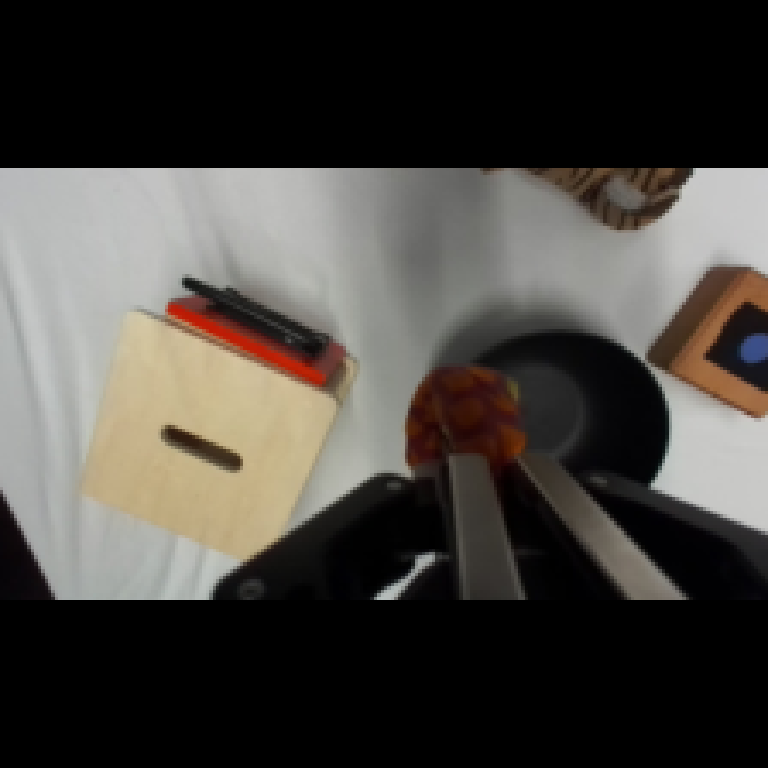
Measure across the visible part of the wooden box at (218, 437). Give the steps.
Actual span ≈ 14.9 cm
Edges: (105, 407), (314, 463)
Span in pixels = sqrt((314 - 105)^2 + (463 - 407)^2) = 216 px
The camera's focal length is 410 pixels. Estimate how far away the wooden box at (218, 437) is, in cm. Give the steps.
Distance from the camera = focal length * actual span / span in pixels = 410 * 14.9 / 216 = 28.3 cm
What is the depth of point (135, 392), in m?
0.28
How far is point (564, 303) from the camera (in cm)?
34.6
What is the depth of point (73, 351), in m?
0.39
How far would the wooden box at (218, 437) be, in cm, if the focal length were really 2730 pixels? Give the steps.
Distance from the camera = focal length * actual span / span in pixels = 2730 * 14.9 / 216 = 188.3 cm
